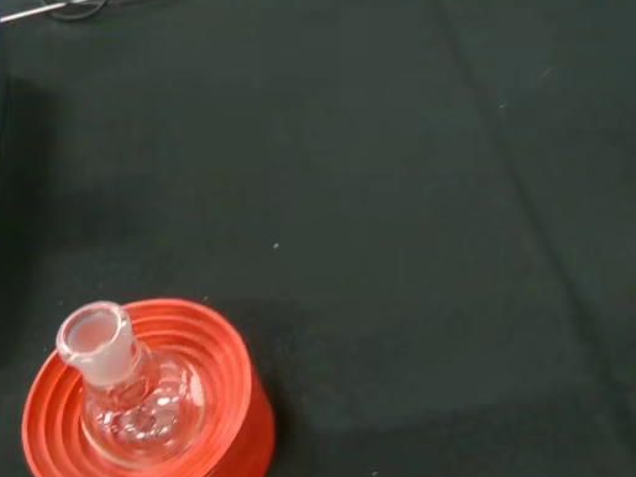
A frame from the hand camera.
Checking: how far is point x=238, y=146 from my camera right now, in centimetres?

46.4 centimetres

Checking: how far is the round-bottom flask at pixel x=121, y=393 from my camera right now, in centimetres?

29.4 centimetres

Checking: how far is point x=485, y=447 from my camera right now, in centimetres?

32.7 centimetres

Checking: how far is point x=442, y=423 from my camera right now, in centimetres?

33.7 centimetres

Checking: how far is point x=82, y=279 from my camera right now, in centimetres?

41.7 centimetres

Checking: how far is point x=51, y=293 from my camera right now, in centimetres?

41.5 centimetres

